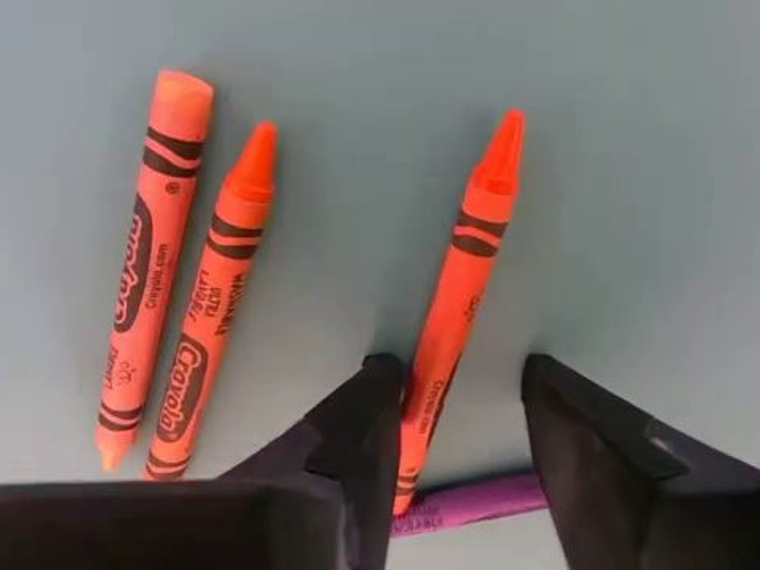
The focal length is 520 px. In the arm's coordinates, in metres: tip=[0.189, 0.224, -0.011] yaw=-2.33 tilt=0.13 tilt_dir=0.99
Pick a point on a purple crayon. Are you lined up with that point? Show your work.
Purple crayon: at (469, 502)
Where the gripper would land: (463, 378)
Gap right in the image ~ 0.003 m
Gap up in the image ~ -0.029 m
Image right, in the arm's axes = (cos(yaw), sin(yaw)) = (cos(-2.33), sin(-2.33)) = (-0.688, -0.725)
Image up, in the arm's axes = (-sin(yaw), cos(yaw)) = (0.725, -0.688)
Move = gap right * image right + gap up * image up = 0.003 * (-0.688, -0.725) + (-0.029) * (0.725, -0.688) = (-0.023, 0.018) m
Target = tip + move = (0.189, 0.224) + (-0.023, 0.018) = (0.166, 0.242) m
Length of the move = sqrt((-0.023)**2 + 0.018**2) = 0.029 m
Lined up (within 0.02 m)? 0.029 >= 0.02, so no
